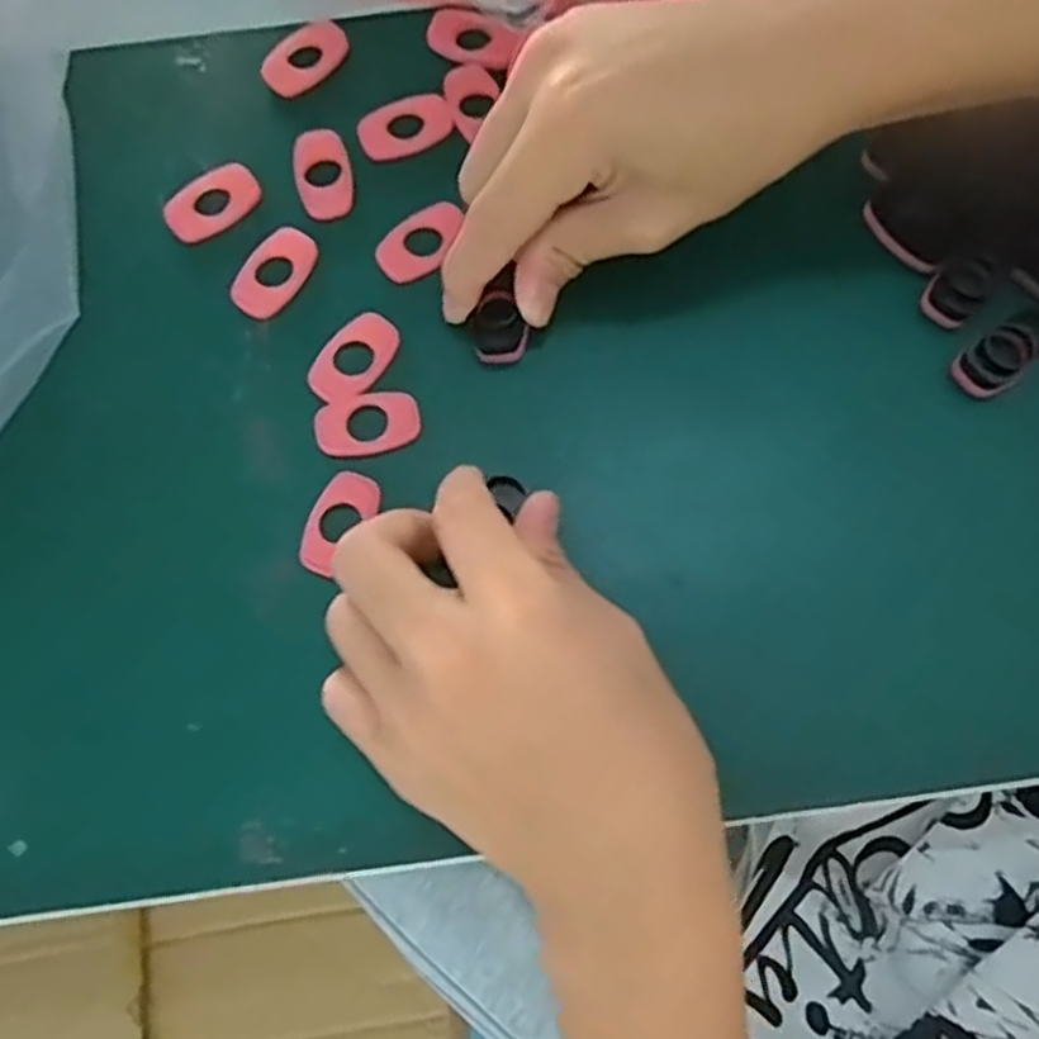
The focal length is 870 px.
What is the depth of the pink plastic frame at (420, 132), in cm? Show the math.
Opposite edges: (359, 142), (450, 109)
Physical size ≈ 3.4 cm
Apparent size = √((450 - 359)² + (142 - 109)²) = 97 px
Distance = focal length · physical size / apparent size = 870 · 3.4 / 97 = 30.5 cm
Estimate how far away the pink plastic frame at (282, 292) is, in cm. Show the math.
Opposite edges: (304, 233), (244, 314)
Physical size ≈ 3.3 cm
Apparent size = √((304 - 244)² + (314 - 233)²) = 101 px
Distance = focal length · physical size / apparent size = 870 · 3.3 / 101 = 28.4 cm
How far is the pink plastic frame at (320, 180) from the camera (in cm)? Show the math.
Opposite edges: (315, 129), (330, 221)
Physical size ≈ 3.2 cm
Apparent size = √((330 - 315)² + (221 - 129)²) = 93 px
Distance = focal length · physical size / apparent size = 870 · 3.2 / 93 = 29.9 cm
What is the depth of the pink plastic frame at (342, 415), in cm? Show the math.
Opposite edges: (315, 437), (420, 413)
Physical size ≈ 3.4 cm
Apparent size = √((420 - 315)² + (437 - 413)²) = 108 px
Distance = focal length · physical size / apparent size = 870 · 3.4 / 108 = 27.4 cm
